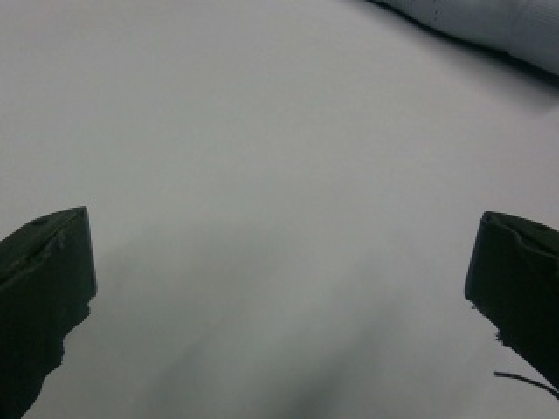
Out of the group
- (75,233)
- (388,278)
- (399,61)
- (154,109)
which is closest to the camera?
(75,233)

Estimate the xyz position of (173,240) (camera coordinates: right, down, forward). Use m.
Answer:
(-0.043, 0.012, 0.151)

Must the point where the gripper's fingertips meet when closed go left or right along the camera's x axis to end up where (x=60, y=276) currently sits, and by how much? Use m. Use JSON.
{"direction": "left", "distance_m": 0.042}

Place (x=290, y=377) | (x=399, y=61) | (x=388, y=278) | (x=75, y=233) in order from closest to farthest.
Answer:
1. (x=75, y=233)
2. (x=290, y=377)
3. (x=388, y=278)
4. (x=399, y=61)

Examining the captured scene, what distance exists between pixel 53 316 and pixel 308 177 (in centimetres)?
13.2

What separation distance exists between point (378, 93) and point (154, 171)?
0.460 feet

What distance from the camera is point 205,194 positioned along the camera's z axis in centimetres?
16.7

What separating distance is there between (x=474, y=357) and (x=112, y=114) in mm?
192

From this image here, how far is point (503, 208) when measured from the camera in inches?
7.43

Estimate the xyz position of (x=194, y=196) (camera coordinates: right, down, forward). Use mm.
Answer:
(-38, -6, 166)

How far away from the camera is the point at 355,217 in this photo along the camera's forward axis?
172 millimetres

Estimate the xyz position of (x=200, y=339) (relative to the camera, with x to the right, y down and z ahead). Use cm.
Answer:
(-2.8, 4.5, 12.9)

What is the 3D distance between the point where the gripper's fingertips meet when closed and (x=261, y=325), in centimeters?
4.1

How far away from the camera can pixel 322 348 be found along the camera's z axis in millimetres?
135

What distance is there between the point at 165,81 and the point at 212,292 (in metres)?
0.132

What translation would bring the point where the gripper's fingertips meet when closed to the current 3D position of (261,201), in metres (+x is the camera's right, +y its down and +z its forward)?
(-0.008, -0.011, 0.056)

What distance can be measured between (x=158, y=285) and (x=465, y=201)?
5.73 inches

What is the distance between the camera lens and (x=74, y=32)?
0.228 meters

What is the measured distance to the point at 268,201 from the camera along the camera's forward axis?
0.559 feet

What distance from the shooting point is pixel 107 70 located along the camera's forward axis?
0.210 metres

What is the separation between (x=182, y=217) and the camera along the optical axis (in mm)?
158

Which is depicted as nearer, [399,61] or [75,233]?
[75,233]

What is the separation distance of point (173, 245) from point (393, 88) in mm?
166

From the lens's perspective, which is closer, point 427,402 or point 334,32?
point 427,402

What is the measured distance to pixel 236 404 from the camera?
0.119m

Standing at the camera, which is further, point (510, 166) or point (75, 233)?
point (510, 166)

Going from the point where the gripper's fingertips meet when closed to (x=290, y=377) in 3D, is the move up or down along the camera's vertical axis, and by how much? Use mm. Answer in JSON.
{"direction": "down", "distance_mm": 49}
